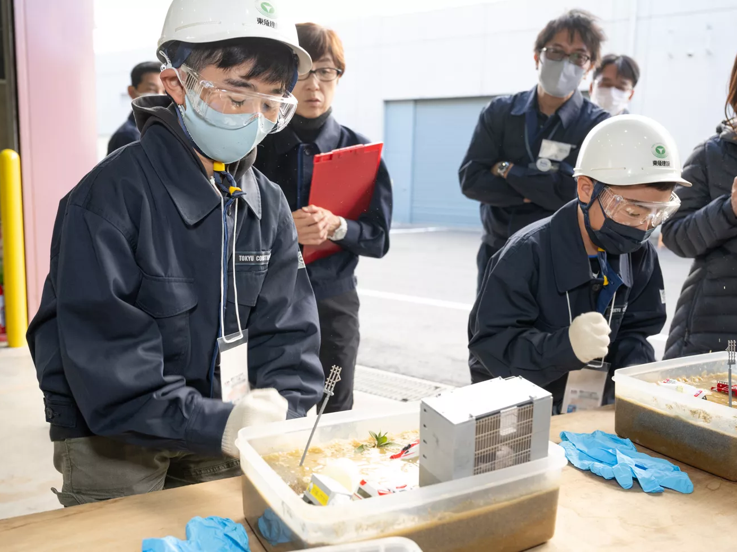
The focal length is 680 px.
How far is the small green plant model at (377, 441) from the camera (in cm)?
125.5
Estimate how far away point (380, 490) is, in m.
1.033
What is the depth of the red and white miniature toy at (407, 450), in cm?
121.6
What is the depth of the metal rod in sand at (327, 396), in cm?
115.1
